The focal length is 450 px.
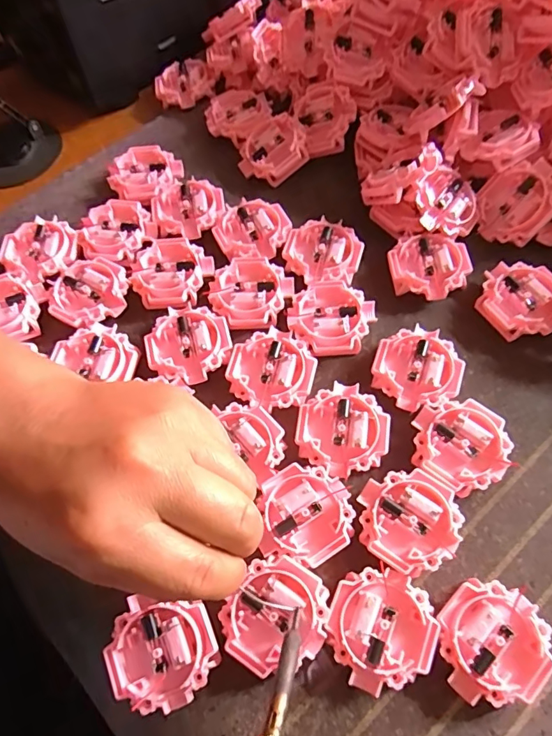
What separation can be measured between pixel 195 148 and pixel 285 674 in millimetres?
391

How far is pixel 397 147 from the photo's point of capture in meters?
0.344

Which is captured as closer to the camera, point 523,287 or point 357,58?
point 523,287

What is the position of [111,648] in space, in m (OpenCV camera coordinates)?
(-0.081, 0.139, 0.214)

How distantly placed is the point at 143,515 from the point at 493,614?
175mm

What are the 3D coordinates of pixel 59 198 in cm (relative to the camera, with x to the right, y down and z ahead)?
(-17.1, -13.1, 38.4)

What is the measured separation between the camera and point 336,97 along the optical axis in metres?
0.369

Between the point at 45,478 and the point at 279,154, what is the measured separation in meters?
0.301

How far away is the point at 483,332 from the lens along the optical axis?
11.69 inches

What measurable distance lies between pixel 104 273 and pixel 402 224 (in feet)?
0.688

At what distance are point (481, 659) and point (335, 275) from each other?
0.235m

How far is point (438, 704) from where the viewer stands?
0.201m

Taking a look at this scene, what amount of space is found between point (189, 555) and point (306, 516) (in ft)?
0.306

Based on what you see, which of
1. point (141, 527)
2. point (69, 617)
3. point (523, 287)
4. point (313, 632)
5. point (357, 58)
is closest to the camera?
point (141, 527)

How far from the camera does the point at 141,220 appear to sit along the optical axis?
34.4 cm

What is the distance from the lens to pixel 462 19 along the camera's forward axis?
1.068ft

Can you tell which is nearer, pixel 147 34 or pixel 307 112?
pixel 307 112

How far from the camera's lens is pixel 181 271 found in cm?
31.7

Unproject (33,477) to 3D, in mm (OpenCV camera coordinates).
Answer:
(-85, 40, 161)

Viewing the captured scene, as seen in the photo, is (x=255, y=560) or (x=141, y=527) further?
(x=255, y=560)

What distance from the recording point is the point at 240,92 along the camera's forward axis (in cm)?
41.0

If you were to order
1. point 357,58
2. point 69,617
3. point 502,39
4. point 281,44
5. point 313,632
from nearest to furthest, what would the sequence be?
point 313,632 → point 69,617 → point 502,39 → point 357,58 → point 281,44

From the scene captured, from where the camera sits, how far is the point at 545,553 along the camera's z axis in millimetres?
229
